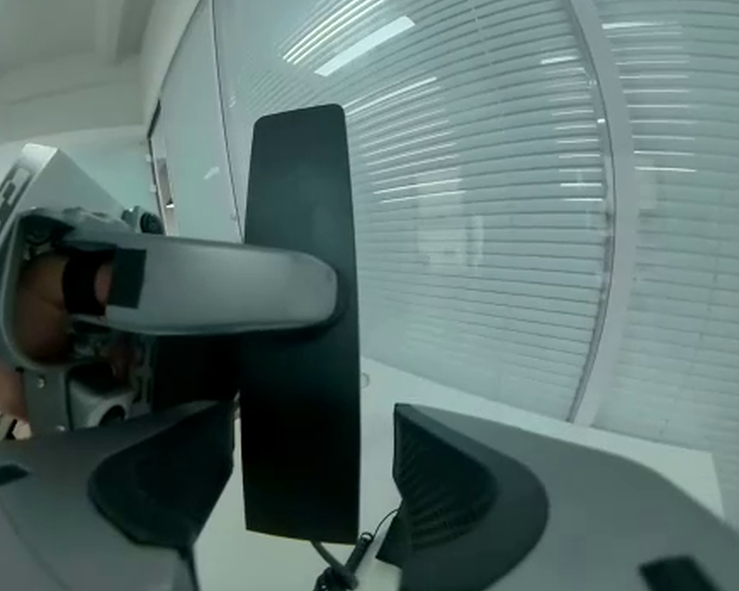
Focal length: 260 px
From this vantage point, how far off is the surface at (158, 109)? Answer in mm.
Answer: Depth: 1414 millimetres.
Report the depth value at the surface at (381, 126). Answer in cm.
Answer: Close to 46.4 centimetres.
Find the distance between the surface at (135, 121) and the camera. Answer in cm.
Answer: Roughly 165.2 centimetres from the viewpoint.
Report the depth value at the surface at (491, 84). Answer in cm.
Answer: The surface at (491, 84) sits about 32.9 centimetres away.
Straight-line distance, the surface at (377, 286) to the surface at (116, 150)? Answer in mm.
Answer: Roughly 3120 millimetres in a straight line.
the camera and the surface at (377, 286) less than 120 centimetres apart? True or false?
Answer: True
